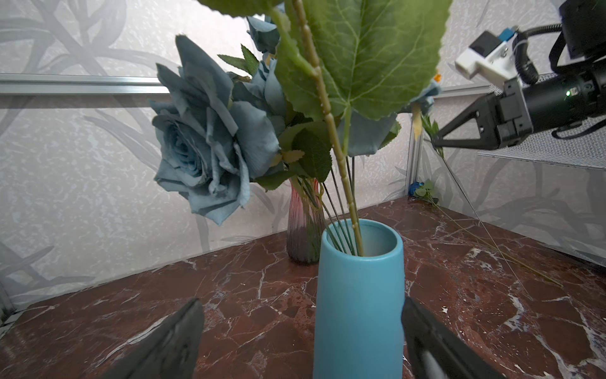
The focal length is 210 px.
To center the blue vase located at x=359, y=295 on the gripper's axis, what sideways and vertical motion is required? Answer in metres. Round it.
right by 0.04, down by 0.05
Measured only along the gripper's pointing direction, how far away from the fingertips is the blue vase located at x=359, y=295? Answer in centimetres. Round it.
5
